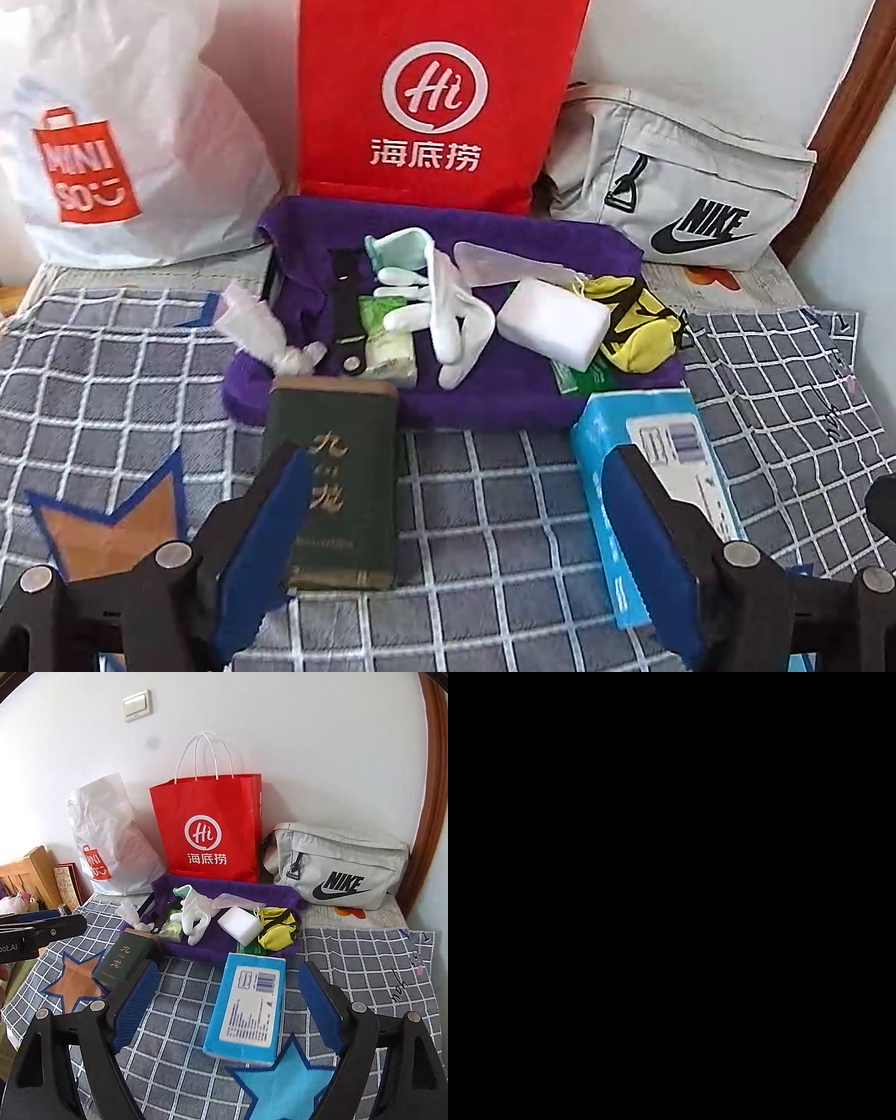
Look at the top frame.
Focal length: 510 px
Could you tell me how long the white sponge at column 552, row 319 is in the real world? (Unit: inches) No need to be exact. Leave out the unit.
3

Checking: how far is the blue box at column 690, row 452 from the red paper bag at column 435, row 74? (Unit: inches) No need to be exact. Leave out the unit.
14

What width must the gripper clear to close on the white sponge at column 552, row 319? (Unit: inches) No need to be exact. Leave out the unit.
2

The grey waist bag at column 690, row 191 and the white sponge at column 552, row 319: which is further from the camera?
grey waist bag

